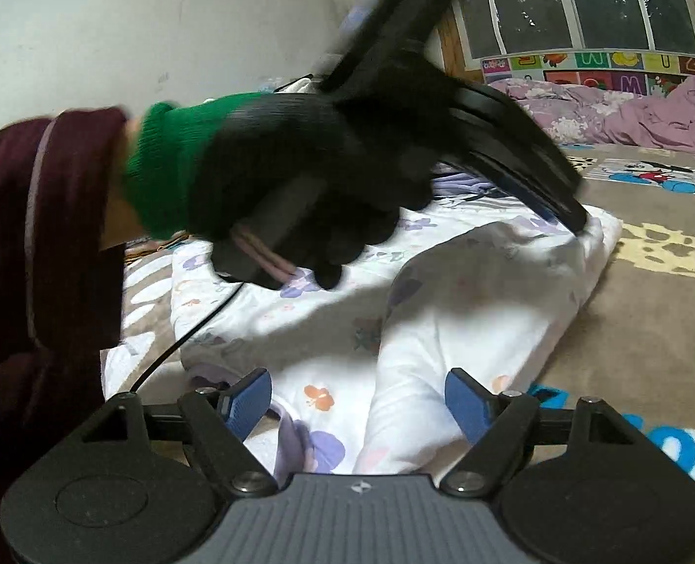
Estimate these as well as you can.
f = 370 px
<question>depth from camera for the garment at (461,302)
I need it in meters.</question>
<answer>The garment at (461,302) lies at roughly 0.191 metres from the camera.</answer>
<question>What's the camera depth reading for the surface at (508,26)? I need it in meters.</question>
<answer>The photo places the surface at (508,26) at a depth of 1.382 metres.</answer>
<question>Compute the depth of the surface at (383,142) in camera coordinates. I need it in meters.</question>
<answer>In camera coordinates, the surface at (383,142) has a depth of 0.148 metres.</answer>
<question>Not the pixel distance, the real one: how far is the garment at (461,302) from the surface at (508,26)? I need it in meters.</question>
<answer>Going straight from the garment at (461,302) to the surface at (508,26) covers 1.925 metres.</answer>
<question>Depth estimate for the surface at (179,300), please. I need it in meters.</question>
<answer>The estimated depth of the surface at (179,300) from the camera is 0.317 metres.</answer>
<question>Along the viewing direction, how far away is the surface at (364,204)? I need it in meters.</question>
<answer>Measured from the camera, the surface at (364,204) is 0.165 metres away.</answer>
<question>how far past the surface at (612,424) is the surface at (592,188), depth-wise
I need it in meters.</question>
<answer>The surface at (592,188) sits deeper in the scene than the surface at (612,424), by 0.417 metres.</answer>
